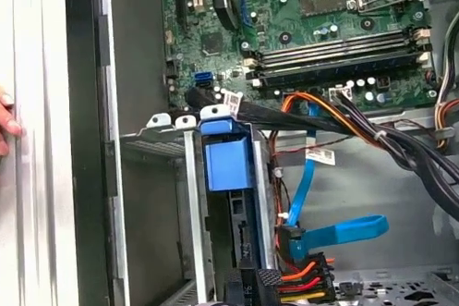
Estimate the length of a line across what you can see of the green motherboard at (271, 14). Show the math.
Physical size ~ 25.2 cm
Edges: (163, 14), (428, 14)
Size in the image = 428 - 163 = 265 px
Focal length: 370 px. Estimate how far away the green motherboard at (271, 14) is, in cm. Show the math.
Depth = focal length * physical size / size in the image = 370 * 25.2 / 265 = 35.2 cm
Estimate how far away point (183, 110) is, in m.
0.336
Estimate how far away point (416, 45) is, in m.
0.315
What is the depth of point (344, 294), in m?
0.286
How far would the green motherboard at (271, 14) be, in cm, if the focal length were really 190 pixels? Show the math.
Depth = focal length * physical size / size in the image = 190 * 25.2 / 265 = 18.1 cm
